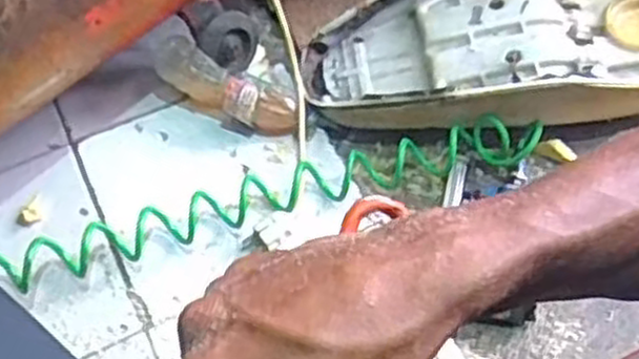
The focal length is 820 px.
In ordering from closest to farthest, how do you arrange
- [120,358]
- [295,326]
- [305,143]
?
[295,326] → [120,358] → [305,143]

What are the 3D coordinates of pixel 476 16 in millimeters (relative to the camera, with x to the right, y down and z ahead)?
(201, -209, 1029)

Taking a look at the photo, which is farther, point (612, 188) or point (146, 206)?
point (146, 206)

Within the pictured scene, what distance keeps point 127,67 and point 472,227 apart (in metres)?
0.889

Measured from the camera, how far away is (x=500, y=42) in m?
1.003

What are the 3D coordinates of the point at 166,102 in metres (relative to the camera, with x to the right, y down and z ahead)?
(-0.195, -0.100, 1.097)

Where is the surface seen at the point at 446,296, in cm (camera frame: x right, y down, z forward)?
(4.4, 4.1, 27.9)

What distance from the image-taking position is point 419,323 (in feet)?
0.905

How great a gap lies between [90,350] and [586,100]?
0.623 meters

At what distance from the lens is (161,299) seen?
3.061ft

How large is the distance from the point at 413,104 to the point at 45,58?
1.325 feet

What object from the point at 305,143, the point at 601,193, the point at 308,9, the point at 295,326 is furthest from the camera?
the point at 308,9

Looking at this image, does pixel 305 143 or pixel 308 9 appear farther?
pixel 308 9

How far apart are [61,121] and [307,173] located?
329 millimetres

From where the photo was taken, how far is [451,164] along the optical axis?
99.0 centimetres

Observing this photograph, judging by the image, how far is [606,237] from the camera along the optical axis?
1.016ft

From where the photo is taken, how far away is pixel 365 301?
27.8 centimetres

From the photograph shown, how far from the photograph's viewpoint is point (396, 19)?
1.074 meters

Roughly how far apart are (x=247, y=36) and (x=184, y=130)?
0.145 m

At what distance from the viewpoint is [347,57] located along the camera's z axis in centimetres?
106.5

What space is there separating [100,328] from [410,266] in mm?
708

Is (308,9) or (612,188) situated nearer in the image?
(612,188)

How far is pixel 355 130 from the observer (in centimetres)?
104.5
